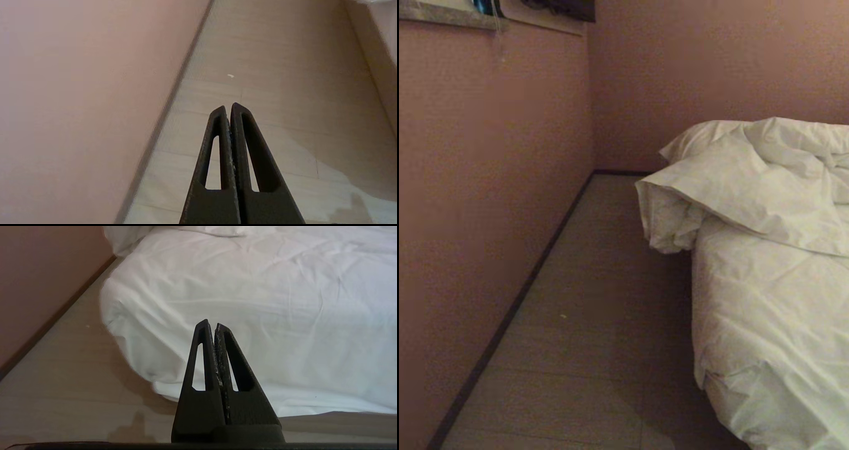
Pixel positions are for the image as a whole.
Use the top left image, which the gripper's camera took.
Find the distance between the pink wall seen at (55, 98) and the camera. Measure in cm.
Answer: 38.6
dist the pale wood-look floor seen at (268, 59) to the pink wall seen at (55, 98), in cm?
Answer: 102.8
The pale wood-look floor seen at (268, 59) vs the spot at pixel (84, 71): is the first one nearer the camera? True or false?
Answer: False
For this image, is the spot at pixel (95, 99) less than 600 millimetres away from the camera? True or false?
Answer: True
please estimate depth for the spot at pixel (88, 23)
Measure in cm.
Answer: 43.5
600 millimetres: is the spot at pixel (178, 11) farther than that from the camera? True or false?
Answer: True
